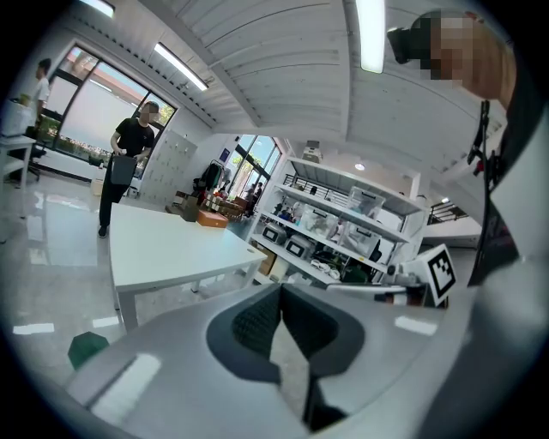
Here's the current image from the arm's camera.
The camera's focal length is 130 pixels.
Q: From this vantage point, how far off is the surface at (224, 194)?
A: 4.05 m.
Q: Point to any table. Answer "skip" if you can't see it.
A: (164, 248)
Q: So how far away from us is the surface at (225, 105) in this picture?
A: 2.32 m.
